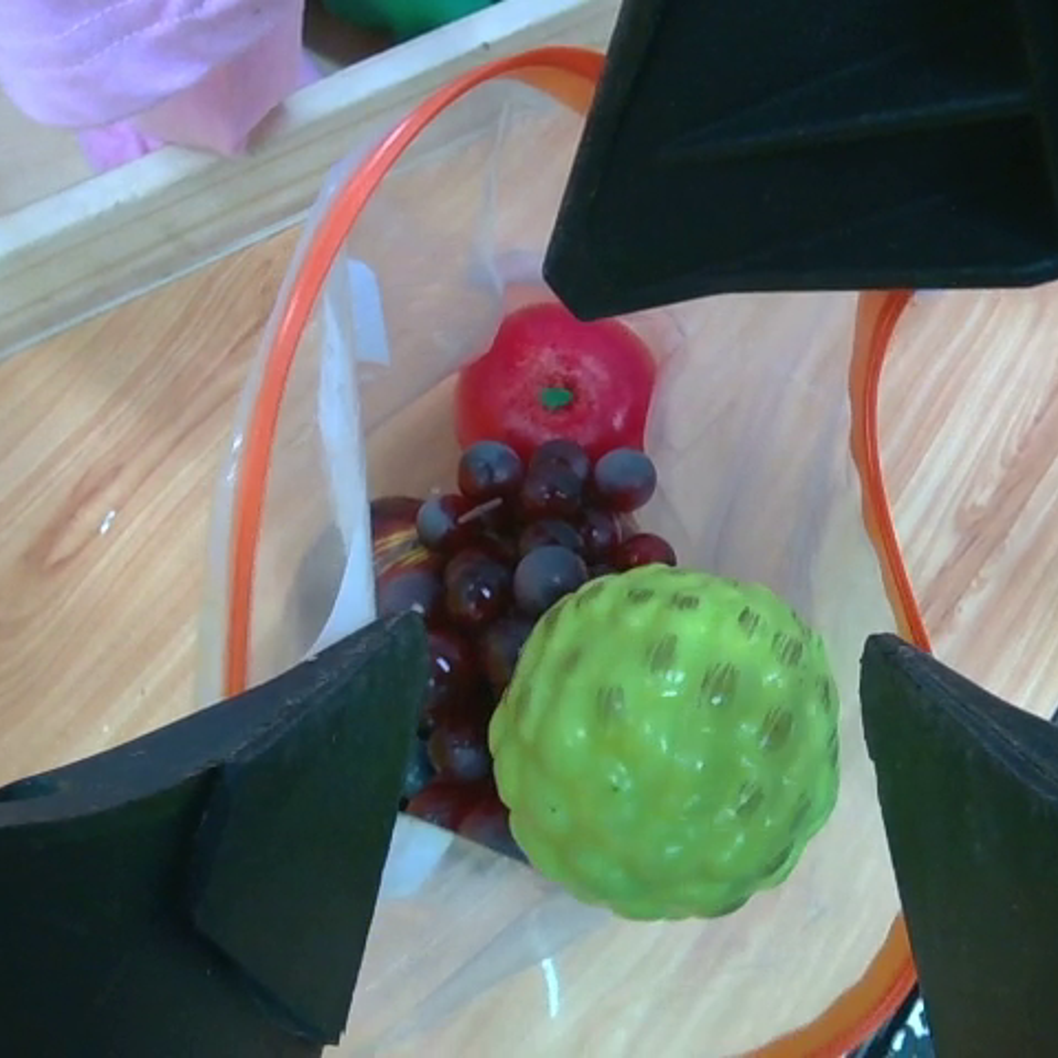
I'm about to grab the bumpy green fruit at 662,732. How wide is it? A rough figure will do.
7 cm
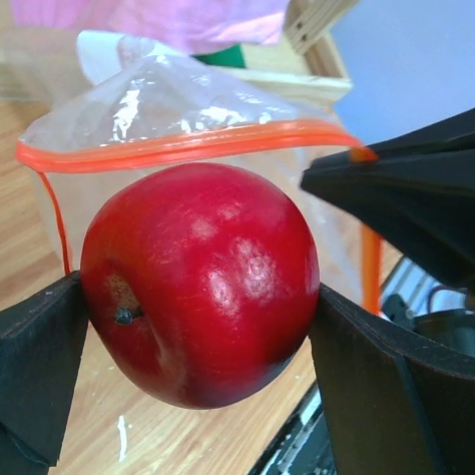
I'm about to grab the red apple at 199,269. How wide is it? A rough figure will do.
7 cm
